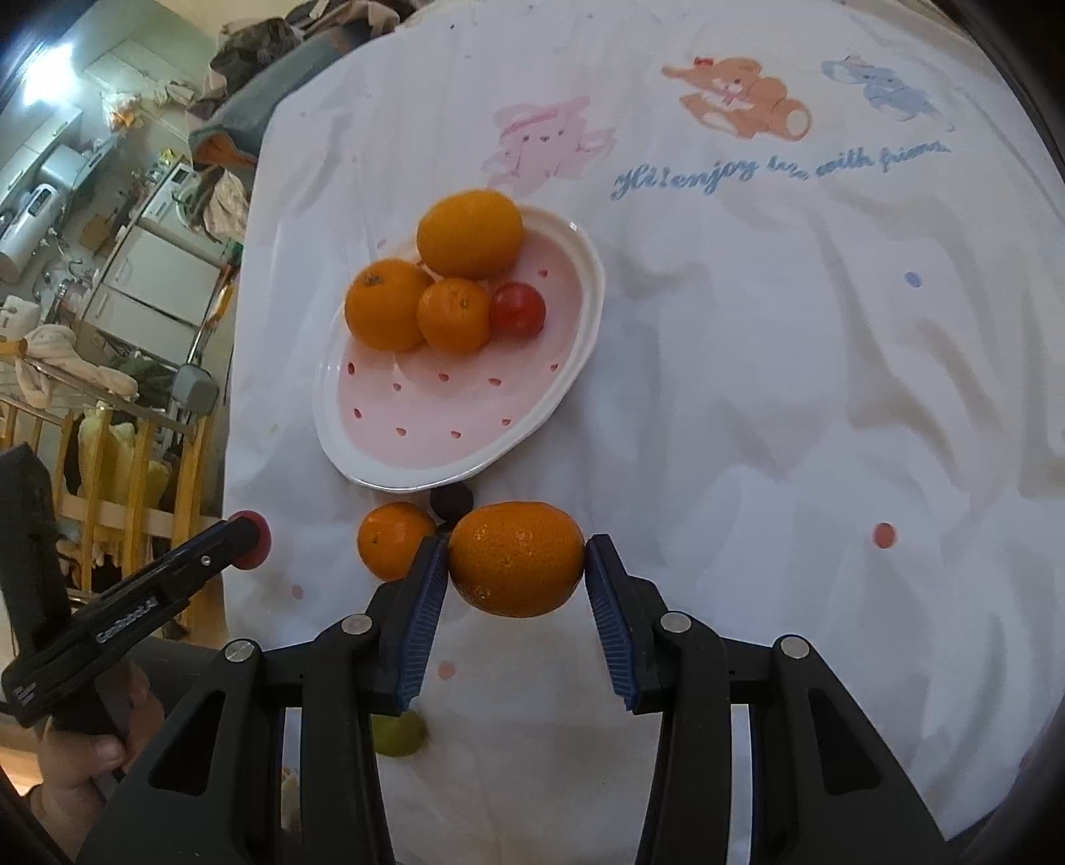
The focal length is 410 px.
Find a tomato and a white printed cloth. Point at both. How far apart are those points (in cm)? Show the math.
Tomato: pixel (519, 311), depth ≈ 20.8 cm
White printed cloth: pixel (819, 202), depth ≈ 15.4 cm
Gap across the image ≈ 18.1 cm
Depth gap = 20.8 - 15.4 = 5.4 cm
Total distance = √(gap across the image² + depth gap²) = √(18.1² + 5.4²) = 18.9 cm
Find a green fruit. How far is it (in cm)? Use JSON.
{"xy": [397, 737], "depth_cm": 15.5}
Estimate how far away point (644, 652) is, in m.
0.069
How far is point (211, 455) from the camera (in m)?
1.394
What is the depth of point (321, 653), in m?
0.065
